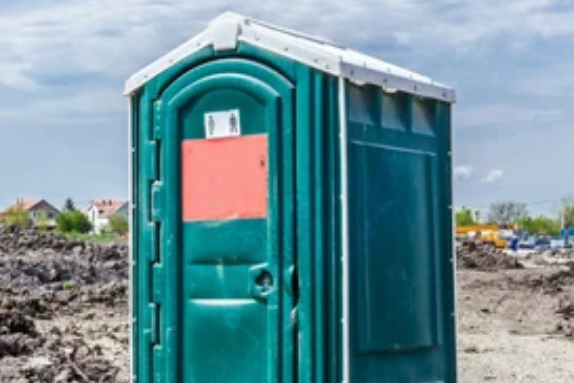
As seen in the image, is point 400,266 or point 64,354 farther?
point 64,354

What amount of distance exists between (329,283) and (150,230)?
3.45 ft

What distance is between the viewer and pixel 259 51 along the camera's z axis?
258 inches

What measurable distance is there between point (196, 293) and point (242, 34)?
4.17 ft

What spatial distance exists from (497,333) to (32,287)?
8.84 m

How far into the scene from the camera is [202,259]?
666 centimetres

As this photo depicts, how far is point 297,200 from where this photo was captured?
638 centimetres

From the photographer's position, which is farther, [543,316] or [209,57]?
[543,316]

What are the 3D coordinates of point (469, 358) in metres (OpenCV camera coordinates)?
(2.21, 2.02, 16.44)

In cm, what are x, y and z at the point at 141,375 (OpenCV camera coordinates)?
(-73, 92, 688)

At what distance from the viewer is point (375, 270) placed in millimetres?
6570

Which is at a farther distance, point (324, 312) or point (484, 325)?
point (484, 325)

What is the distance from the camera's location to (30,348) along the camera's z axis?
10912mm

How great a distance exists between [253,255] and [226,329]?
0.39 meters

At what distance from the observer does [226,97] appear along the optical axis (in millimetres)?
6639

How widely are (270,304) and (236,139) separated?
806 millimetres

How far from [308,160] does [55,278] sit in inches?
850

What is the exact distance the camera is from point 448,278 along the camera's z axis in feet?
23.7

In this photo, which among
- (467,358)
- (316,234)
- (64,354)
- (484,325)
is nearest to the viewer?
(316,234)

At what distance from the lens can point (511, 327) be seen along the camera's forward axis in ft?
74.4

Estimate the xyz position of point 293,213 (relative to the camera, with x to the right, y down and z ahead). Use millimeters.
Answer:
(30, 103, 6387)

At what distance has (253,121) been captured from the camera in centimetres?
655

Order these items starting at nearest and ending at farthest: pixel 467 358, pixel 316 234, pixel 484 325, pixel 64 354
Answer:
pixel 316 234 → pixel 64 354 → pixel 467 358 → pixel 484 325
